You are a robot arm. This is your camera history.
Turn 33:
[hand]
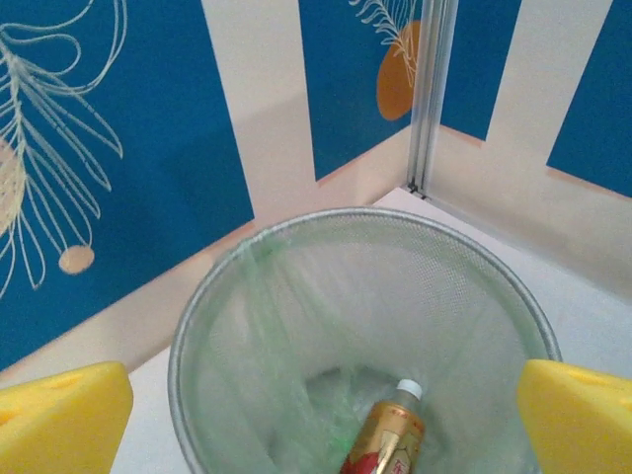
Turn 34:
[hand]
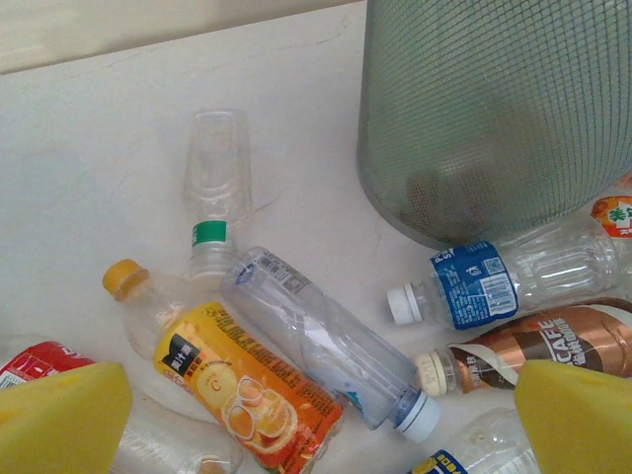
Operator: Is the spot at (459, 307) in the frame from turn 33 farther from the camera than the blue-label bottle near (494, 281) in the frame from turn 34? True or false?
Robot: true
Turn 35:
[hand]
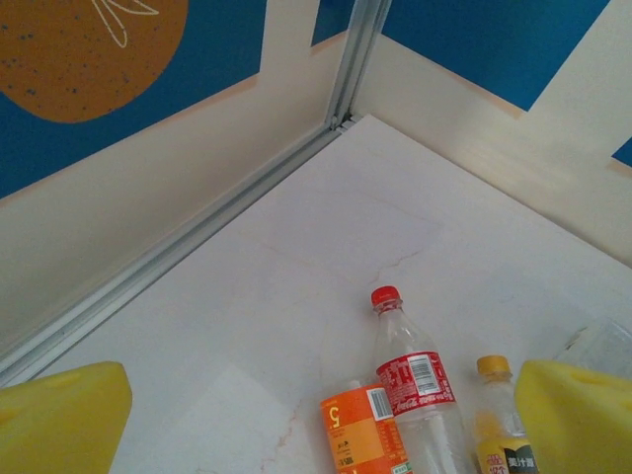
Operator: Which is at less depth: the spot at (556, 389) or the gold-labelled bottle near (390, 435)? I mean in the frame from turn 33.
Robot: the spot at (556, 389)
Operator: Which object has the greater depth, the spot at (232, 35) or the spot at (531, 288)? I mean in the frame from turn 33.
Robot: the spot at (531, 288)
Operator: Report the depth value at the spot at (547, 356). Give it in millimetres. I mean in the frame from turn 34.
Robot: 265 mm
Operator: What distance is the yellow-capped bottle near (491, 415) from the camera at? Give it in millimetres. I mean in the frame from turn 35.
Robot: 351 mm
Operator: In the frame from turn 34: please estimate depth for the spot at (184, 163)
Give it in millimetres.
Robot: 402 mm
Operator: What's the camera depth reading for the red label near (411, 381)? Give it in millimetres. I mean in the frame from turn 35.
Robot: 336 mm
